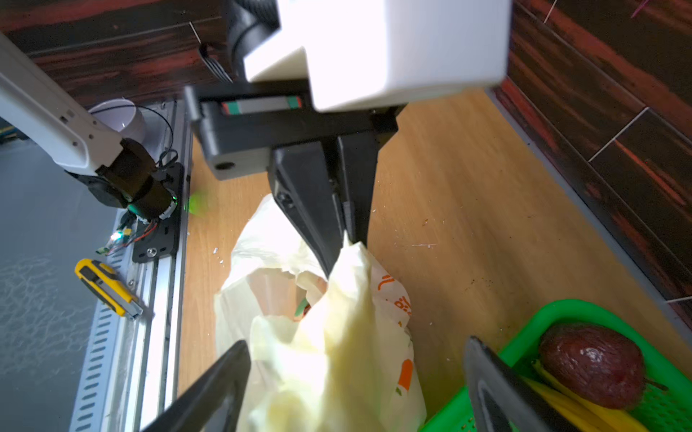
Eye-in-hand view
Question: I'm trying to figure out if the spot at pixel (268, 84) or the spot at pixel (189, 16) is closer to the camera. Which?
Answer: the spot at pixel (268, 84)

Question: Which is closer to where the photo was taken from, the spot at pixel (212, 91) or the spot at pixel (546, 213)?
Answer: the spot at pixel (212, 91)

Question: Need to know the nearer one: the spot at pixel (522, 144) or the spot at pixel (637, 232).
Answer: the spot at pixel (637, 232)

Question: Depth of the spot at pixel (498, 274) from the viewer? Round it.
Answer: 0.39 m

